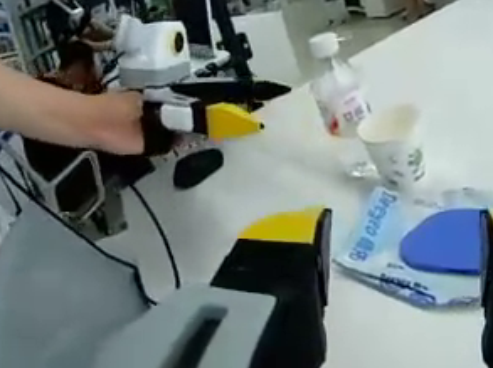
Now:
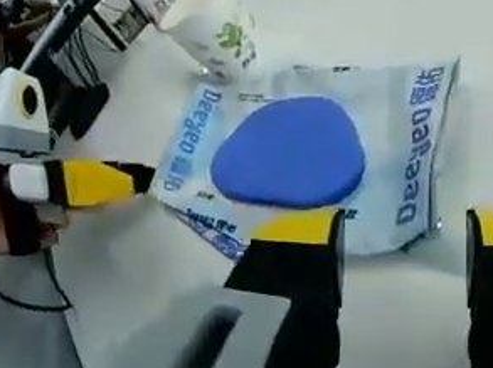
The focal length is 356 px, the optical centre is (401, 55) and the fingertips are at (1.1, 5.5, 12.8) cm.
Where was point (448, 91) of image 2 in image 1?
out of view
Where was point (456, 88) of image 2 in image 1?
out of view
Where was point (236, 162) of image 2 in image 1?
[421, 245]
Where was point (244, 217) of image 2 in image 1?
[435, 282]
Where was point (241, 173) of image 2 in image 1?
[426, 253]
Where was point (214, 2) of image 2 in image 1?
[412, 133]
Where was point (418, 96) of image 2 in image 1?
out of view
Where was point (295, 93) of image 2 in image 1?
[464, 205]
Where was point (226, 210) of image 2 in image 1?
[417, 277]
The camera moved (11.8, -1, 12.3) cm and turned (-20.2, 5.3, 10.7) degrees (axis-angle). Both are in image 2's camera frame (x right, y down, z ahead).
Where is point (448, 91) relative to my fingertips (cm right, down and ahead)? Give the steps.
In image 1: out of view, so can't triangulate
Depth by eye ~ 17.9 cm
Right of the camera = (x - centre x) * depth / focal length = (448 - 401) * 17.9 / 356 = 2.4 cm
Down from the camera = (y - centre y) * depth / focal length = (91 - 55) * 17.9 / 356 = 1.8 cm
Offset = (right, down, depth) - fingertips = (2.4, 1.8, 17.9) - (1.1, 5.5, 12.8) = (1.3, -3.7, 5.1) cm
If I closed now, would that point be between the fingertips? no
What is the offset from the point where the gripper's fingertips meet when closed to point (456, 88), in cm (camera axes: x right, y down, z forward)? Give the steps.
In image 1: out of view, so can't triangulate
Depth by eye ~ 19.8 cm
Right of the camera = (x - centre x) * depth / focal length = (456 - 401) * 19.8 / 356 = 3.1 cm
Down from the camera = (y - centre y) * depth / focal length = (88 - 55) * 19.8 / 356 = 1.8 cm
Offset = (right, down, depth) - fingertips = (3.1, 1.8, 19.8) - (1.1, 5.5, 12.8) = (2.0, -3.7, 7.0) cm
If I closed now, would that point be between the fingertips? no
